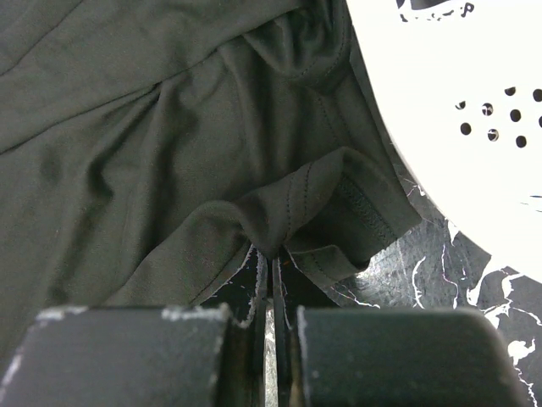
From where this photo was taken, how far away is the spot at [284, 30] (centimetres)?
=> 15.4 centimetres.
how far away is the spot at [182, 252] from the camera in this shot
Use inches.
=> 6.8 inches.
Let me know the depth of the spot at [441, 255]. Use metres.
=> 0.161 metres.
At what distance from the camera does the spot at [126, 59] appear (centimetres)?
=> 16.7 centimetres.
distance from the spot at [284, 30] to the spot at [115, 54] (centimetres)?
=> 8.7 centimetres.
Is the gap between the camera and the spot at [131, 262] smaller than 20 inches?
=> Yep.
